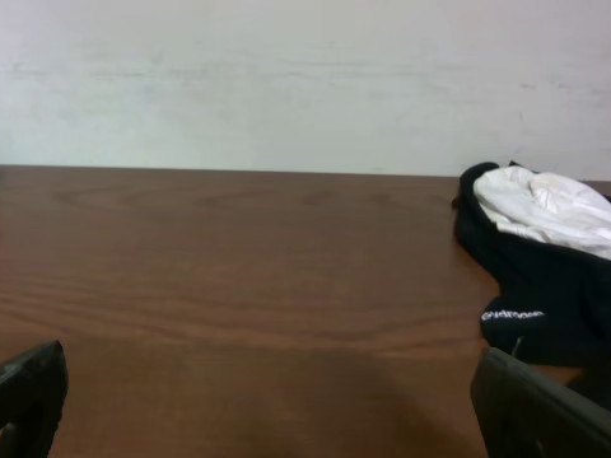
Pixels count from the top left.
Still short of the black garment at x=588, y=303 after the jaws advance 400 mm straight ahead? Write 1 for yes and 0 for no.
0

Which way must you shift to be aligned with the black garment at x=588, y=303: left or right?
Right

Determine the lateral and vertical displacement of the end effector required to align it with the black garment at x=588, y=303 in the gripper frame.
251 mm to the right, 118 mm down

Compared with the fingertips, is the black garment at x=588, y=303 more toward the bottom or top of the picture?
Top

